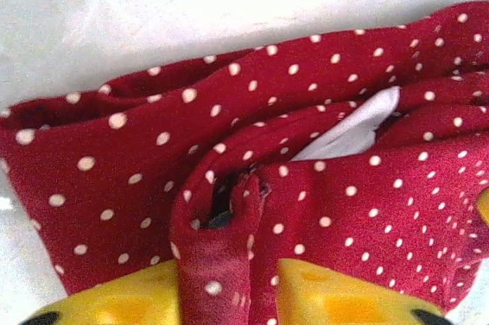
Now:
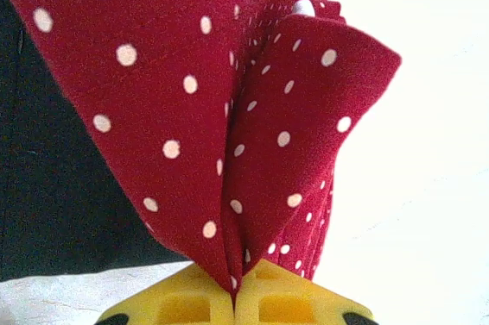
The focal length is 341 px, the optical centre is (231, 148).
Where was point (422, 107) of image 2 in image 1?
out of view
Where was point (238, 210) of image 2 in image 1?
moved
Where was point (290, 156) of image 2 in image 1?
moved
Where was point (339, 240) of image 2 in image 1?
out of view
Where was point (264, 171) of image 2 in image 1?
moved
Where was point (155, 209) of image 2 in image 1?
moved
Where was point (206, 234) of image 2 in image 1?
moved
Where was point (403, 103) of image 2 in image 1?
out of view
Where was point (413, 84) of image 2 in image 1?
out of view
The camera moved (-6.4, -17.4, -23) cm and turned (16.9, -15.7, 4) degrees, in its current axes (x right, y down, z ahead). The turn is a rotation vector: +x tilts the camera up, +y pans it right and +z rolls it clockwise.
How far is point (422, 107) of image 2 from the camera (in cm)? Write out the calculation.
Match in image 1: out of view, so can't triangulate
Depth by eye: about 33.1 cm
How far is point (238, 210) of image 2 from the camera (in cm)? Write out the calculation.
Match in image 1: it moved, so can't triangulate
Depth by eye: about 8.2 cm
